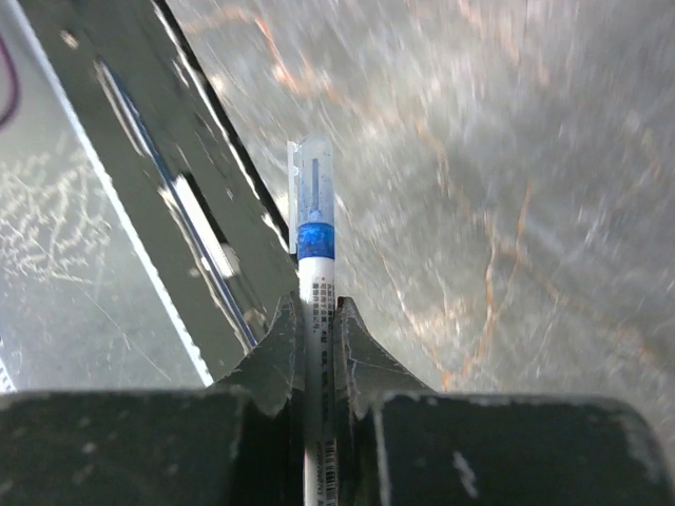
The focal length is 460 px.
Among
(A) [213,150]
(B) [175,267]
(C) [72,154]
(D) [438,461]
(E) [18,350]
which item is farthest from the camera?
(E) [18,350]

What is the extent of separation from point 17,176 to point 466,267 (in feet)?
1.316

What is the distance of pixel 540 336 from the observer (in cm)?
19.3

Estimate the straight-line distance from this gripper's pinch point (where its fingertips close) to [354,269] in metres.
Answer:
0.086

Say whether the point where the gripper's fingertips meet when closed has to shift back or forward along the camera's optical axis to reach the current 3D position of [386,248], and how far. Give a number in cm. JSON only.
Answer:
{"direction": "forward", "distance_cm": 7.3}

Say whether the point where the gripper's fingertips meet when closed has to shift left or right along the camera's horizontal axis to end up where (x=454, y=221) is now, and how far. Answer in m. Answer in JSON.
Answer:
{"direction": "right", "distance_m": 0.056}

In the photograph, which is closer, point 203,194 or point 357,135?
point 357,135

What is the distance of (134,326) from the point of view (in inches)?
13.81

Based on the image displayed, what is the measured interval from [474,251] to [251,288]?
137 mm

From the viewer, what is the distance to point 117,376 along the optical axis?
1.256 feet

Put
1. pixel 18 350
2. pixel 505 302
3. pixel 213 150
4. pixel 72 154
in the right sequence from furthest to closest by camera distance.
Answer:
1. pixel 18 350
2. pixel 72 154
3. pixel 213 150
4. pixel 505 302

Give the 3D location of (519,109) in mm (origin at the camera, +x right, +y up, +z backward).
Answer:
(70, 56, -177)

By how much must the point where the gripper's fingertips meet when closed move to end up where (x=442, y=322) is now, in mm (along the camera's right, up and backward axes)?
(54, -15, -66)

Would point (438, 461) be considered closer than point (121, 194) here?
Yes

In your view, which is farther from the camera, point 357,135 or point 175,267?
point 175,267

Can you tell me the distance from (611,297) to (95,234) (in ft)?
1.128

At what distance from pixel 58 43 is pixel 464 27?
0.291 metres

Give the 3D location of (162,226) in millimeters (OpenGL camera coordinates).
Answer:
(-118, 18, -304)

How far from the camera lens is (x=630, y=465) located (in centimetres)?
3.1

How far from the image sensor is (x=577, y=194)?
0.174 metres

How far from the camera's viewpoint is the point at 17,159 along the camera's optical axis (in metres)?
0.390

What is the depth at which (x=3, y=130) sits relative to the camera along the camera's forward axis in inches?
15.45

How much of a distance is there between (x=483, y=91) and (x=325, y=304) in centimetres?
11.2

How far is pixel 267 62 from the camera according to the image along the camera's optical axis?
9.22 inches

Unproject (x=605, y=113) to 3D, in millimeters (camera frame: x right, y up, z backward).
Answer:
(95, 50, -163)

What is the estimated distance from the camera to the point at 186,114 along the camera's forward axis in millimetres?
273

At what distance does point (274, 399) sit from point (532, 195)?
5.86 inches
